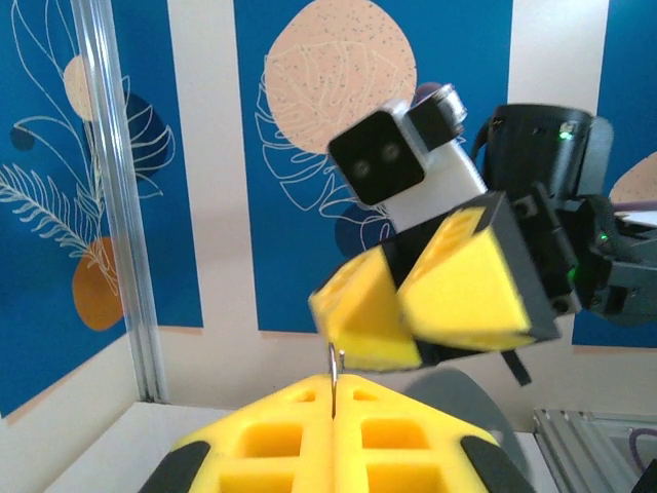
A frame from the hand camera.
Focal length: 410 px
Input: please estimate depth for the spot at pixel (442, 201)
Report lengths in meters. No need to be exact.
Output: That's 0.20 m.
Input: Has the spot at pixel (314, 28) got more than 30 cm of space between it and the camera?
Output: yep
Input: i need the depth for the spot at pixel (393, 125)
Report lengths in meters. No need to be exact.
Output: About 0.19 m from the camera.
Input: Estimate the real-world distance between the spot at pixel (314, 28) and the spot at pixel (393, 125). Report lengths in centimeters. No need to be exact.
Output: I'd say 52 cm.
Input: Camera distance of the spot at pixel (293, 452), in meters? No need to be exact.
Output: It's roughly 0.07 m from the lens.
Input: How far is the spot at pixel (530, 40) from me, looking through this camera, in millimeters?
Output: I'd estimate 571 mm.
